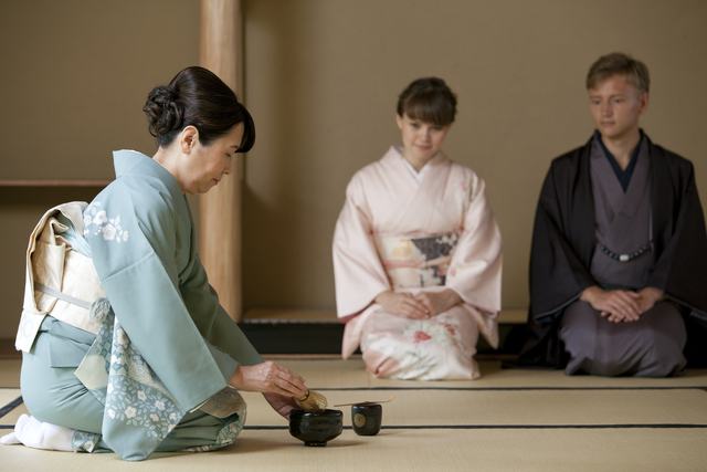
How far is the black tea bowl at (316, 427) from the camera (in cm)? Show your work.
Edges: (288, 427), (343, 427)
Real size ≈ 16.4 cm
Size in pixels = 343 − 288 = 55 px
Focal length ≈ 1100 px
Distance = focal length × real size / size in pixels = 1100 × 16.4 / 55 = 328.0 cm
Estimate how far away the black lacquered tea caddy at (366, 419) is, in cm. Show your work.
Edges: (366, 401), (366, 436)
Real size ≈ 10.8 cm
Size in pixels = 436 − 401 = 35 px
Distance = focal length × real size / size in pixels = 1100 × 10.8 / 35 = 339.4 cm
